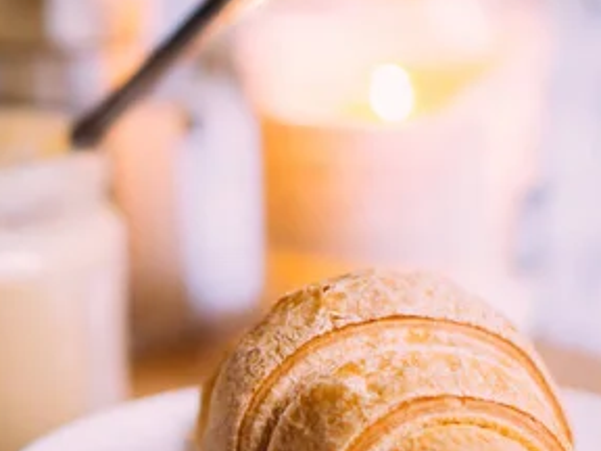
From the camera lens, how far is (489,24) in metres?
0.87

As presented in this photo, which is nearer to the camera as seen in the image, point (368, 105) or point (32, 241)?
point (32, 241)

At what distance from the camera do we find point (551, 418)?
51 cm

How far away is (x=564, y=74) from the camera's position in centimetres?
112

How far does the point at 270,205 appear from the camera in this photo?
2.77ft

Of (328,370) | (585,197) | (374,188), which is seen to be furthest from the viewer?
(585,197)

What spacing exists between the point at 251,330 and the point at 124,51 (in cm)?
34

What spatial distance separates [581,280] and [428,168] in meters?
0.38

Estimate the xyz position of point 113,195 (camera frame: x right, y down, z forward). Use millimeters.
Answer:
(-106, -17, 857)

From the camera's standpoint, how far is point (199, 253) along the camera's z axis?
89cm

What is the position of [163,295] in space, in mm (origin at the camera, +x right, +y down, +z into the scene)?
(-80, 41, 881)

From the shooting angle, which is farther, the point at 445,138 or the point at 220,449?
the point at 445,138

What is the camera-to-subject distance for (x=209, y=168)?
2.90 feet

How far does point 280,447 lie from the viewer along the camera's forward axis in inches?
19.5

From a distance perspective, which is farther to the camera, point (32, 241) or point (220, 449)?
point (32, 241)

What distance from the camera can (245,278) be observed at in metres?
0.92

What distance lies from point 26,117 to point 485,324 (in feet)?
1.11

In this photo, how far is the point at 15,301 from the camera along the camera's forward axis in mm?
666

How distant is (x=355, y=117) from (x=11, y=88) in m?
0.19

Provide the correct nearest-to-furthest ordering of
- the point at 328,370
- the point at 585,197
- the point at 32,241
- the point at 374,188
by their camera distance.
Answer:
the point at 328,370 < the point at 32,241 < the point at 374,188 < the point at 585,197

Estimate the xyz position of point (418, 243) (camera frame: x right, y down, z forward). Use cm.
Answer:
(6, 1, 82)

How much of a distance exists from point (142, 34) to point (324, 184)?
135 mm

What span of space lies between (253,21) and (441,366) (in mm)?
458
